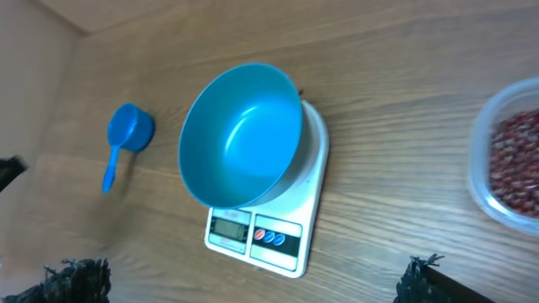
Question: If the gripper's fingertips can travel only 200 millimetres, is the blue bowl at [240, 135] within reach?
A. No B. Yes
Answer: A

Question: After a forward step of 300 millimetres, would the gripper's fingertips sit beyond the white scale at [261, 233]?
A. No B. Yes
Answer: B

Question: If the robot picked up the white scale at [261, 233] and carried it over to the blue bowl at [240, 135], would it move up or down in the image?
A. down B. up
Answer: B

